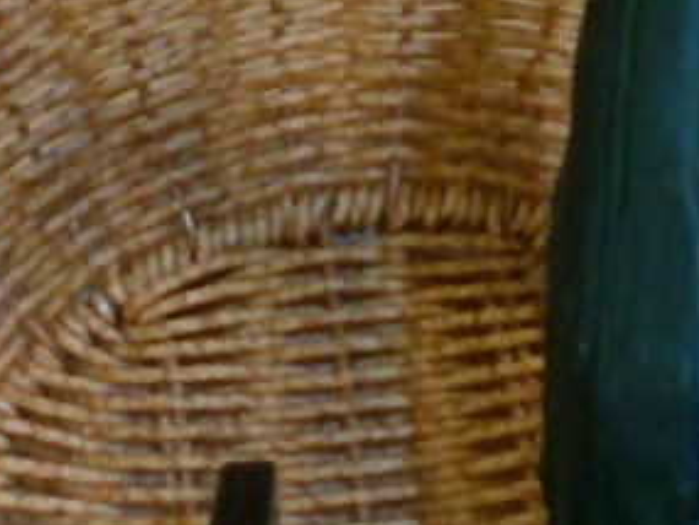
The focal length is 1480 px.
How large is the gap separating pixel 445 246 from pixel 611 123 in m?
0.071

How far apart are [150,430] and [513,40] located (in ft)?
0.286

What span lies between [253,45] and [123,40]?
0.022 metres

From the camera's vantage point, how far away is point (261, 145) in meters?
0.251

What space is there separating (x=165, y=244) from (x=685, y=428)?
104mm

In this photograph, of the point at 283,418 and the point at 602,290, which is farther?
the point at 283,418

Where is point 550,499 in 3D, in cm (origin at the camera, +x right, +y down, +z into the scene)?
(2.6, 3.1, 19.4)

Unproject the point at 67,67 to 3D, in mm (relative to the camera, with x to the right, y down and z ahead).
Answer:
(-44, -31, 231)

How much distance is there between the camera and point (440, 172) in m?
0.254

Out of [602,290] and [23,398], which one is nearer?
[602,290]

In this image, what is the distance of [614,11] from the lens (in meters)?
0.187

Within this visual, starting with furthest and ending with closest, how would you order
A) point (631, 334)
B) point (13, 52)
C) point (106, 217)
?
point (106, 217), point (13, 52), point (631, 334)

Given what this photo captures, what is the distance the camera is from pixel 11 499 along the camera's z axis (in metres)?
0.240

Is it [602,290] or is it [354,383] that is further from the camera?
[354,383]

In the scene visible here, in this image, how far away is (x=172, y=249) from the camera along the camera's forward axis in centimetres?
25.2

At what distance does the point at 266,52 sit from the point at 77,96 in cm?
3.1

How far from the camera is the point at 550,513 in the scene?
0.637 ft

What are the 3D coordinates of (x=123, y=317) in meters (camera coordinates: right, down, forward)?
(-0.038, 0.009, 0.249)

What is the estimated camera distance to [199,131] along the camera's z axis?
0.248m

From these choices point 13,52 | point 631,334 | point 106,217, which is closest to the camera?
point 631,334

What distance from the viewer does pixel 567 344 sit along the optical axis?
0.620 feet

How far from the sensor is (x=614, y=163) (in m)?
0.184
